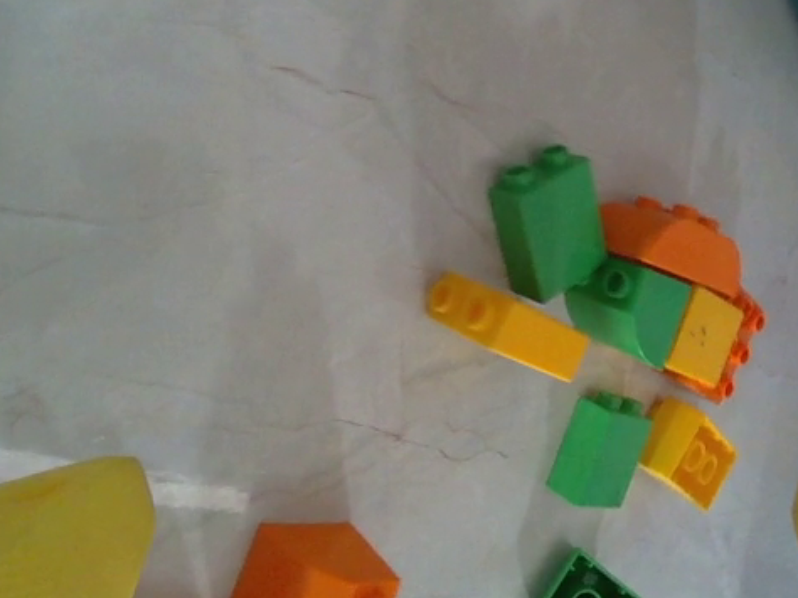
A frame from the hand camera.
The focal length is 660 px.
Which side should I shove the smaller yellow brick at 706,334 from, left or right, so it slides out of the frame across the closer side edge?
Left
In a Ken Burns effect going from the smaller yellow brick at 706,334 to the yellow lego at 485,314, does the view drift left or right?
Left
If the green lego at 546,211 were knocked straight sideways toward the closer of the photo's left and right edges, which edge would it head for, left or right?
Right
